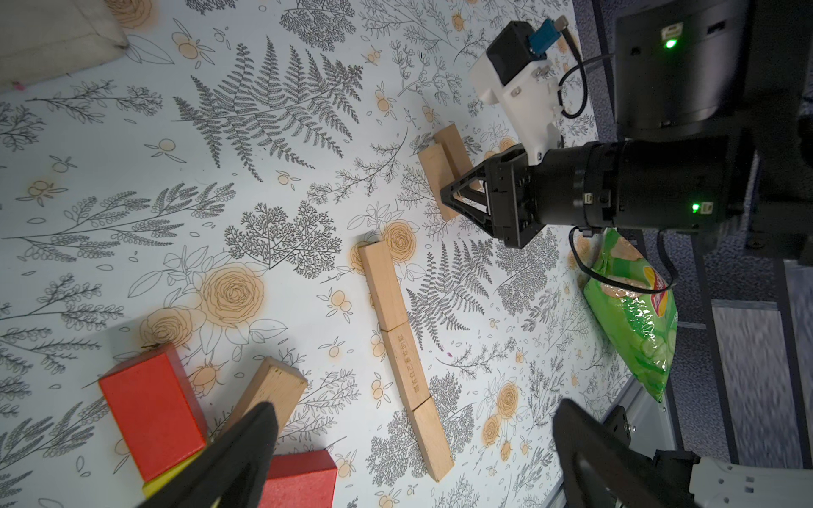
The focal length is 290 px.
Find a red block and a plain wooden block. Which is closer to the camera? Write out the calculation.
Red block: at (148, 392), depth ≈ 15.8 cm
Plain wooden block: at (377, 258), depth ≈ 25.7 cm
Compare the depths: 15.8 < 25.7
Closer to the camera: red block
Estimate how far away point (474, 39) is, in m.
0.370
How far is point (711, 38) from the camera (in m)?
0.121
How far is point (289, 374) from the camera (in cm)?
19.8
